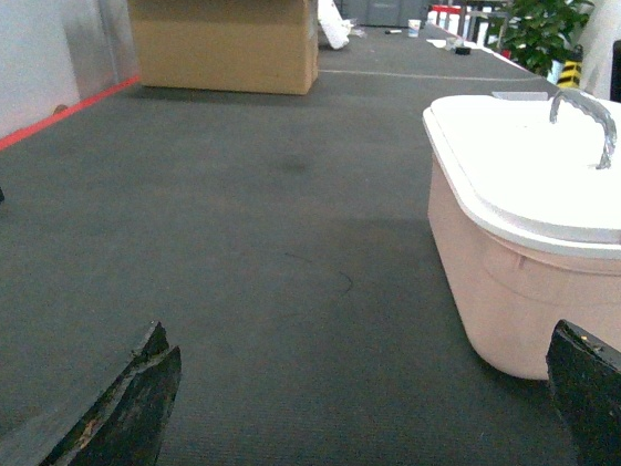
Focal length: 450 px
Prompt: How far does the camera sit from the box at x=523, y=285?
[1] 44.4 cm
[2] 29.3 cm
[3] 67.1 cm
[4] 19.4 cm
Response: 2

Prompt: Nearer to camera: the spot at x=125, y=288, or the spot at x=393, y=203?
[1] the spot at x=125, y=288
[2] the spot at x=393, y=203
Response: 1

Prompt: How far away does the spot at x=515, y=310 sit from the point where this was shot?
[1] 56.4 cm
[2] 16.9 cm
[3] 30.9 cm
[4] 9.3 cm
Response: 3

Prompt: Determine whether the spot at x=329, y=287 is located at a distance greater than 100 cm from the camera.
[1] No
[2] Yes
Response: 1

